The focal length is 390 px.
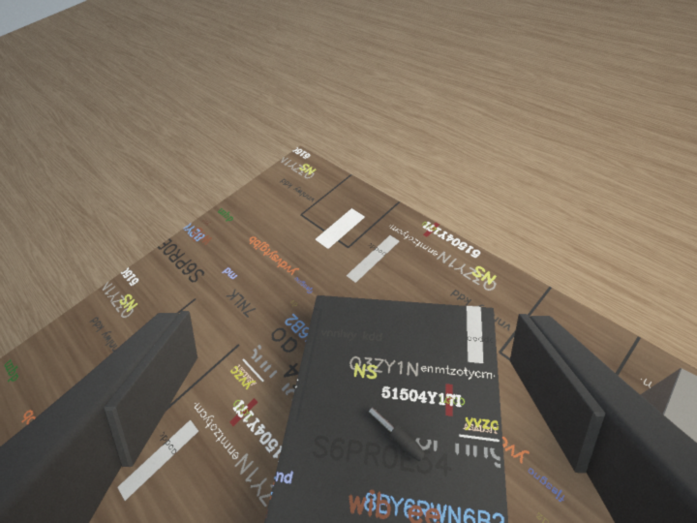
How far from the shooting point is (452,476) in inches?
8.29

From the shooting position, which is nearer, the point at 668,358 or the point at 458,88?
the point at 668,358

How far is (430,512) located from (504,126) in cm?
189.0

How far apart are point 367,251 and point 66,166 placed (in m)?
2.288

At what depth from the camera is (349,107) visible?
203.4 centimetres

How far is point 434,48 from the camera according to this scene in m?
2.287

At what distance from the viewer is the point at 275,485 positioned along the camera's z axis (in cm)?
21.8

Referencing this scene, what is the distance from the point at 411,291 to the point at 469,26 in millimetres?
2631

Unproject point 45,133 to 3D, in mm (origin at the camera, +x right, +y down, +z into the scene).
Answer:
(-1728, -733, 2242)

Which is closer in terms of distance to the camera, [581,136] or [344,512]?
[344,512]

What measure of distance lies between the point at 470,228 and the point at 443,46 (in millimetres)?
1390

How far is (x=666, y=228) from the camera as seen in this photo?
137.4cm

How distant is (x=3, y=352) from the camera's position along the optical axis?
139.4 centimetres

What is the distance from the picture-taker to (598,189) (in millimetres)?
1514

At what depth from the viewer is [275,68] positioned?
7.786 feet

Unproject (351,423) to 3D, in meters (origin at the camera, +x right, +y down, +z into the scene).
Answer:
(0.002, 0.096, 0.233)

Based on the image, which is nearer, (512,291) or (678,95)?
(512,291)
